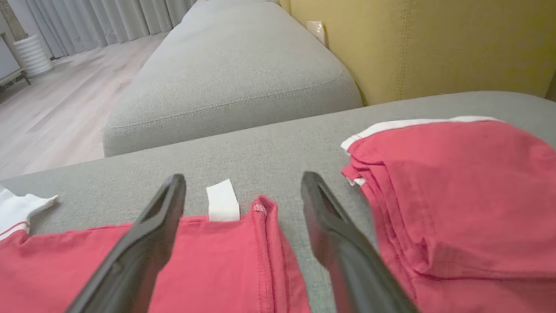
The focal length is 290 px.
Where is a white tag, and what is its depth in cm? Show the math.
Pixel: (222, 200)
Endpoints: (208, 202), (236, 199)
Apparent size = √((236 - 208)² + (202 - 199)²) = 28 px
True size ≈ 2.6 cm
Depth = focal length × true size / apparent size = 290 × 2.6 / 28 = 26.9 cm
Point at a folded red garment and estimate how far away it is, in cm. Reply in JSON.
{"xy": [477, 206], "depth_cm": 16.9}
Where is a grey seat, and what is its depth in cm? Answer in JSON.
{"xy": [227, 71], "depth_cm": 63.0}
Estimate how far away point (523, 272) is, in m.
0.14
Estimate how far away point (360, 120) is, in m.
0.35
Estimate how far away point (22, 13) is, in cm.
316.2
